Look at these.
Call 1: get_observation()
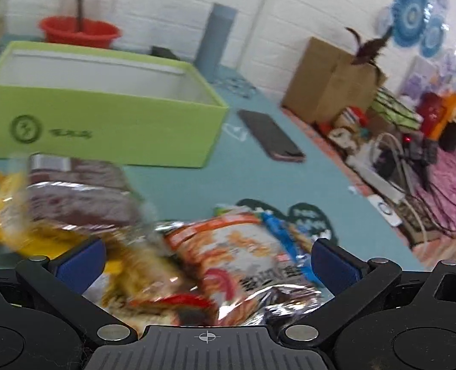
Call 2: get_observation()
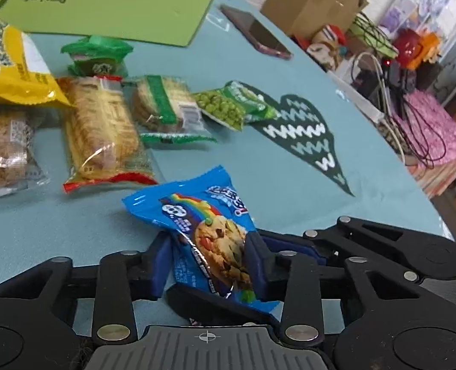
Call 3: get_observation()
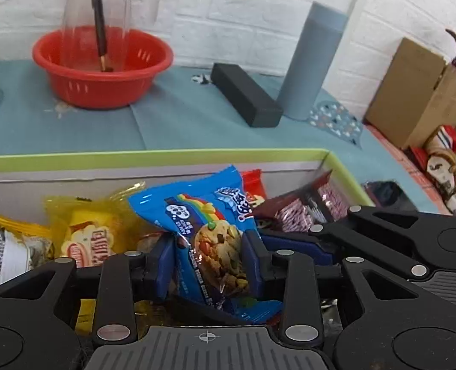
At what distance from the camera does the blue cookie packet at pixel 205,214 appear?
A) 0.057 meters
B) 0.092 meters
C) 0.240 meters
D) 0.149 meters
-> D) 0.149 meters
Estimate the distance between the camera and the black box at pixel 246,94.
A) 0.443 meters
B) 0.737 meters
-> A) 0.443 meters
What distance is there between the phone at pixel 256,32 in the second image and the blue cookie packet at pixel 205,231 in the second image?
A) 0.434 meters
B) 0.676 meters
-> A) 0.434 meters
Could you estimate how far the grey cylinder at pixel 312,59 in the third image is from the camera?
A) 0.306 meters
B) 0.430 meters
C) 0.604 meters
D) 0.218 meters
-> B) 0.430 meters
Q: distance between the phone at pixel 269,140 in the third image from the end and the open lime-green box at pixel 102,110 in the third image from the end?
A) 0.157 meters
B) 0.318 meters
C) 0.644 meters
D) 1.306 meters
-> B) 0.318 meters
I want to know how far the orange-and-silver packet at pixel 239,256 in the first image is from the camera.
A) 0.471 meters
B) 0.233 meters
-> B) 0.233 meters
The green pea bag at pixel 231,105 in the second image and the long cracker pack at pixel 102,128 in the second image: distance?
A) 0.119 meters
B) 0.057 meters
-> A) 0.119 meters
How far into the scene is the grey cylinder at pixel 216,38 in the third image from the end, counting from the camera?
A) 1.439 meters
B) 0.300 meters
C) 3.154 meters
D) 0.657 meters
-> D) 0.657 meters
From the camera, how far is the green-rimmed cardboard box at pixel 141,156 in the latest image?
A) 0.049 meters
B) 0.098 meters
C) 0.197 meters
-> C) 0.197 meters
